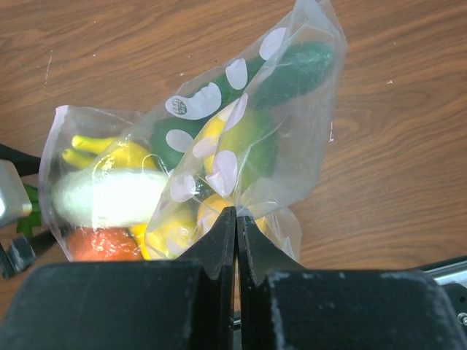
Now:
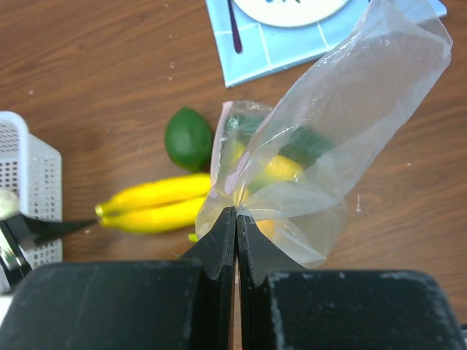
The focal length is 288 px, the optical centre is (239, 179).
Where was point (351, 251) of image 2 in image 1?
[322, 189]
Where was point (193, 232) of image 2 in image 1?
hidden
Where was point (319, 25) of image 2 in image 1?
out of view
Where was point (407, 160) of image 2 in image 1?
[389, 76]
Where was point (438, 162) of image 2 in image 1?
[424, 79]
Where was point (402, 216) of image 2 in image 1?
[381, 145]
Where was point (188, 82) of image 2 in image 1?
out of view
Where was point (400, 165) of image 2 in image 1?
[381, 84]
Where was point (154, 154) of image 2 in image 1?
[69, 78]
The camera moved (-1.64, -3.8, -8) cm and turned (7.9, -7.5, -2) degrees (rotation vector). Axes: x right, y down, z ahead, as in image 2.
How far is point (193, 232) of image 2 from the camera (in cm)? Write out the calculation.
In image 1: hidden, so can't triangulate
Depth ~ 42.8 cm
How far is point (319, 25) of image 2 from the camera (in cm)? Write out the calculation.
In image 1: out of view, so can't triangulate
Depth ~ 40.8 cm
